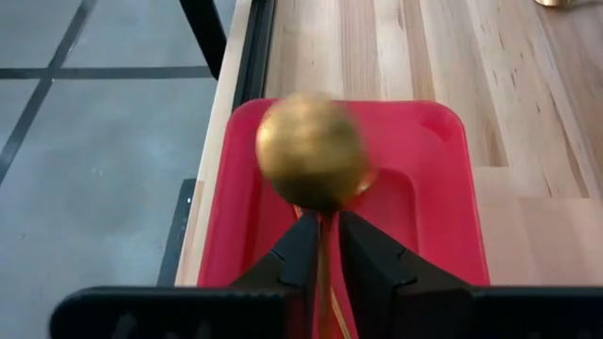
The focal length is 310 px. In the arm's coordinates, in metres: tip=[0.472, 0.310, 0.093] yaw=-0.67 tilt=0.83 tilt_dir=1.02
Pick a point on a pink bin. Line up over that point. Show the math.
Pink bin: pixel (429, 188)
Where the gripper would land: (331, 225)
Gap right in the picture: about 0.059 m
Gap up in the picture: about 0.044 m
Picture right, in the arm's axes = (cos(yaw), sin(yaw)) = (cos(-0.67), sin(-0.67)) = (0.784, -0.621)
Picture up, in the arm's axes = (-sin(yaw), cos(yaw)) = (0.621, 0.784)
Move = gap right * picture right + gap up * picture up = 0.059 * (0.784, -0.621) + 0.044 * (0.621, 0.784) = (0.074, -0.002) m
Target = tip + move = (0.472, 0.310) + (0.074, -0.002) = (0.546, 0.308) m
Distance to move = sqrt(0.074^2 + (-0.002)^2) = 0.074 m
Already lined up (within 0.02 m)? 0.074 >= 0.02, so no
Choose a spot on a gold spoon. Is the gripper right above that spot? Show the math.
Gold spoon: pixel (311, 150)
Where the gripper would land: (331, 225)
Gap right in the picture: about -0.004 m
Gap up in the picture: about 0.018 m
Picture right, in the arm's axes = (cos(yaw), sin(yaw)) = (cos(-0.67), sin(-0.67)) = (0.784, -0.621)
Picture up, in the arm's axes = (-sin(yaw), cos(yaw)) = (0.621, 0.784)
Move = gap right * picture right + gap up * picture up = -0.004 * (0.784, -0.621) + 0.018 * (0.621, 0.784) = (0.008, 0.017) m
Target = tip + move = (0.472, 0.310) + (0.008, 0.017) = (0.480, 0.327) m
Distance to move = sqrt(0.008^2 + 0.017^2) = 0.019 m
Lined up (within 0.02 m)? 0.019 < 0.02, so yes
